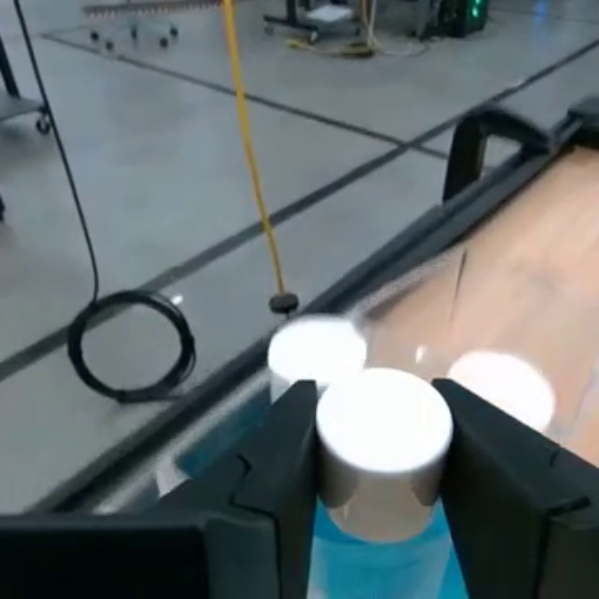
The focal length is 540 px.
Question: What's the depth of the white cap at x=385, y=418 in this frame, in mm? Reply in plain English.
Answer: The white cap at x=385, y=418 lies at roughly 87 millimetres from the camera.

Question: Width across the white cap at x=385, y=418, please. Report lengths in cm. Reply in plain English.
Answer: Measured across, the white cap at x=385, y=418 comes to 1.9 centimetres.

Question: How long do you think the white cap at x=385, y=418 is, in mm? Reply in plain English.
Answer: The real-world length of the white cap at x=385, y=418 comes to approximately 29 millimetres.

